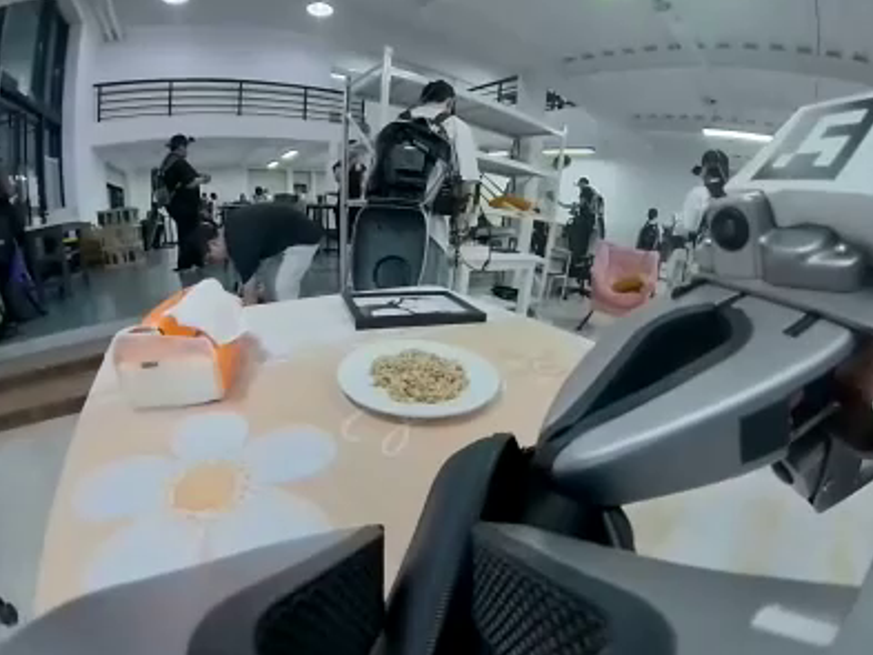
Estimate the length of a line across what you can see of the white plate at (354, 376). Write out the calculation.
Physical size ≈ 14.9 cm
Opposite edges: (338, 373), (497, 385)
Size in the image = √((497 - 338)² + (385 - 373)²) = 159 px
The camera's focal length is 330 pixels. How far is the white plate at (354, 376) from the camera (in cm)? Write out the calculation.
Depth = focal length · physical size / size in the image = 330 · 14.9 / 159 = 30.9 cm
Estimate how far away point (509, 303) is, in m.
3.286
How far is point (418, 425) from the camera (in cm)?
26.1
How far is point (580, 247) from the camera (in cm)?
370.1
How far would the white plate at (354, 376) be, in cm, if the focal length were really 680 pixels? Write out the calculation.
Depth = focal length · physical size / size in the image = 680 · 14.9 / 159 = 63.7 cm
